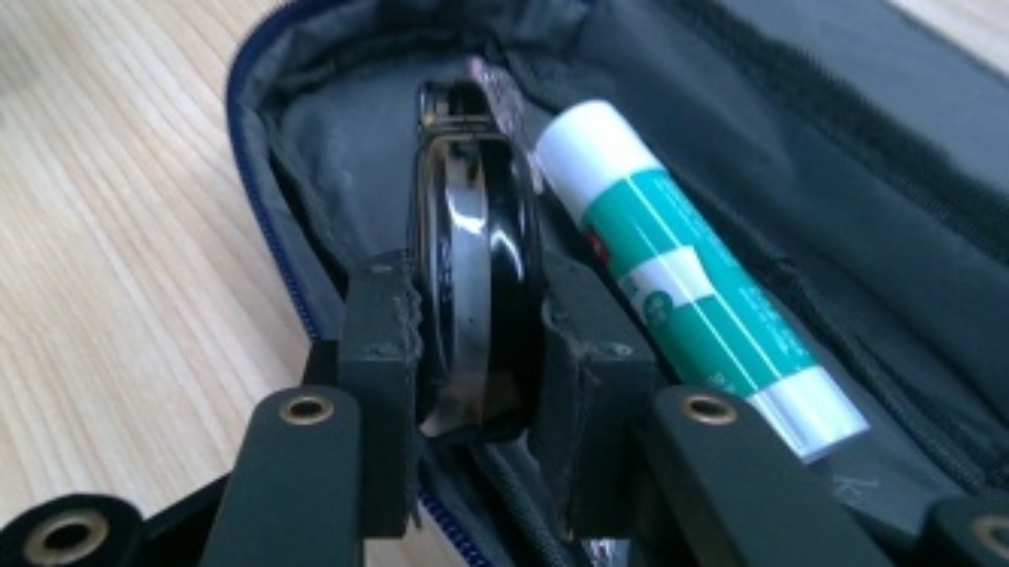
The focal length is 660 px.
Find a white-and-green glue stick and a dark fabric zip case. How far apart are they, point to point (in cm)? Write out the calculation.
White-and-green glue stick: pixel (734, 350), depth ≈ 13.5 cm
Dark fabric zip case: pixel (859, 153), depth ≈ 14.4 cm
Offset in the image plane ≈ 5.3 cm
Depth offset = 14.4 − 13.5 = 0.9 cm
Total distance = √(offset in the image plane² + depth offset²) = √(5.3² + 0.9²) = 5.4 cm
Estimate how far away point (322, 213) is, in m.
0.170
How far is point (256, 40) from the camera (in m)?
0.161
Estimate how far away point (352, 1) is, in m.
0.179
